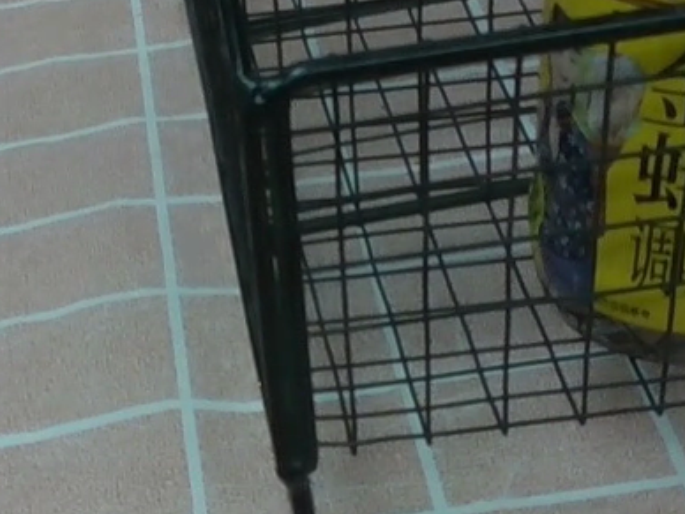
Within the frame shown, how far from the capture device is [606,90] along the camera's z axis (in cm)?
30.0

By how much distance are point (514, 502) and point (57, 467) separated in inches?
4.15

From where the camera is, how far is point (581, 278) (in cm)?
35.3

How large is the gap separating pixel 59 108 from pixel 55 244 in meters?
0.069

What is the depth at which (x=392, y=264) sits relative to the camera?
414 mm

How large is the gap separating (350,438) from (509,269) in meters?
0.059

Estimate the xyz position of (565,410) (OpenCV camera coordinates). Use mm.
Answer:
(51, 36, 372)

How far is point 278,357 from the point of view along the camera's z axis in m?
0.302

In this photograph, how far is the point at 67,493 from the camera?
360 millimetres

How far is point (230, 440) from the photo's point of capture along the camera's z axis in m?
0.372

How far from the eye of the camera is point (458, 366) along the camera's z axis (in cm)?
38.3

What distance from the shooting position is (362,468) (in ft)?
1.187

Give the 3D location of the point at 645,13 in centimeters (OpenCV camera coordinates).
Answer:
(4.8, -3.9, 27.2)

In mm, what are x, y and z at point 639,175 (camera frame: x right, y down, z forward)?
(58, -15, 325)

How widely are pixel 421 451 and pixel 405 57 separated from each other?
0.425ft

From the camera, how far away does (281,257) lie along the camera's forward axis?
0.934 ft

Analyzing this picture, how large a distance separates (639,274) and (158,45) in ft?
0.730
